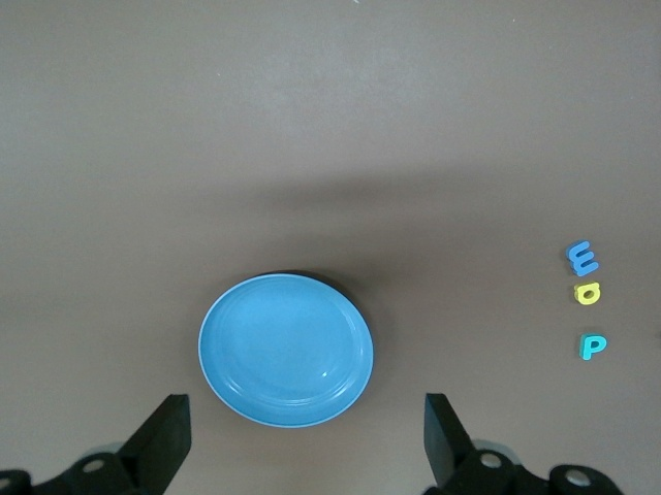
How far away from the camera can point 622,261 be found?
435 millimetres

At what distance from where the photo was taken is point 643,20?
1.196 ft

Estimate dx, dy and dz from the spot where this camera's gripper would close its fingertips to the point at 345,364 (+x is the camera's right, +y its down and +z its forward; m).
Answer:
(0.024, 0.070, 0.307)

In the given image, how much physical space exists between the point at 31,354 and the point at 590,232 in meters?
0.665

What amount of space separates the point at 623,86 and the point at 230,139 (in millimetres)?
386

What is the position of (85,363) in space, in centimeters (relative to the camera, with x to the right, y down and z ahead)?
(-30.6, 13.8, 48.9)

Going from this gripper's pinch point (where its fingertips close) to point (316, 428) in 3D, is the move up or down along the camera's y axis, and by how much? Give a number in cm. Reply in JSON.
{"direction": "down", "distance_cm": 16.4}

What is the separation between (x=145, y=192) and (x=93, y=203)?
0.197 feet

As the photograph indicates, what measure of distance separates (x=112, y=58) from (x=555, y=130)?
0.441 meters

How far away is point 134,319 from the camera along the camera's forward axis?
47.0 centimetres

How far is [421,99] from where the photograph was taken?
0.390m

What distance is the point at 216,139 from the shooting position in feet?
1.332

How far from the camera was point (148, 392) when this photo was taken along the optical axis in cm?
50.0

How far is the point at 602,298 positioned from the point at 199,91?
488 millimetres

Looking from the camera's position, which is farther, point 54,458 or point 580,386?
point 54,458

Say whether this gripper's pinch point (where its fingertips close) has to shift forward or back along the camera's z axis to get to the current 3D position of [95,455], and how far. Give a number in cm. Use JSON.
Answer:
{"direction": "back", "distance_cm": 5.9}

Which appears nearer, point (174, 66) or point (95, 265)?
point (174, 66)

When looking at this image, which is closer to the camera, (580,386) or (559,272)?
(559,272)

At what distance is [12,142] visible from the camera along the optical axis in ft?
1.348

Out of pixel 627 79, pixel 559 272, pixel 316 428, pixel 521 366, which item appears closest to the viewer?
pixel 627 79

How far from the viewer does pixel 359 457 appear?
52.3 centimetres

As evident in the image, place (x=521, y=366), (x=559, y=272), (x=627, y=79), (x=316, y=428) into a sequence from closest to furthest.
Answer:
(x=627, y=79)
(x=559, y=272)
(x=521, y=366)
(x=316, y=428)

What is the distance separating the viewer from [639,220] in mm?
421

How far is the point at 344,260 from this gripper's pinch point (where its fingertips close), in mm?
283

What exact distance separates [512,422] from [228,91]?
1.672ft

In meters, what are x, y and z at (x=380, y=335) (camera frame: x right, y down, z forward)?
(0.055, 0.098, 0.469)

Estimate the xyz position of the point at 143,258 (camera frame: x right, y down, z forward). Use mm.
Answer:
(-214, 7, 447)
